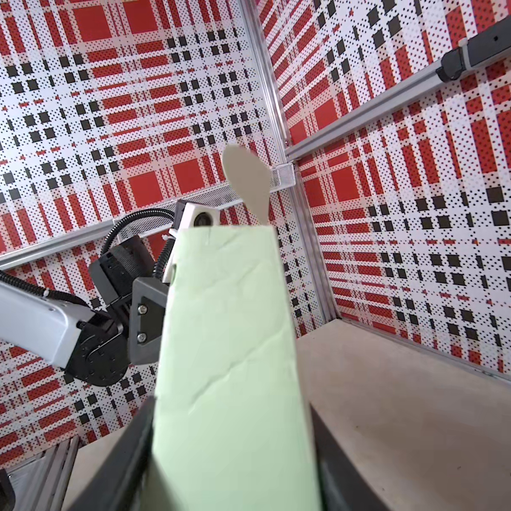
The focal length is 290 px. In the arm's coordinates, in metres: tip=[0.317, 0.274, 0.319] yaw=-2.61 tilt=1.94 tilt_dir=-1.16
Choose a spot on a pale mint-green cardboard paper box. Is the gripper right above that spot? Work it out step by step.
Pale mint-green cardboard paper box: at (231, 364)
Going straight down, the gripper lands at: (217, 412)
Gap right in the image ≈ 0.009 m
Gap up in the image ≈ -0.005 m (as if seen from straight overhead; perspective puts the point's pixel above the landing spot)
Image right, in the arm's axes = (cos(yaw), sin(yaw)) = (cos(-2.61), sin(-2.61)) = (-0.862, -0.507)
Image up, in the arm's axes = (-sin(yaw), cos(yaw)) = (0.507, -0.862)
Move = gap right * image right + gap up * image up = 0.009 * (-0.862, -0.507) + (-0.005) * (0.507, -0.862) = (-0.010, 0.000) m
New position = tip + move = (0.317, 0.274) + (-0.010, 0.000) = (0.307, 0.274) m
Distance to move = sqrt((-0.010)^2 + 0.000^2) = 0.010 m
Lined up (within 0.02 m)? 0.010 < 0.02, so yes
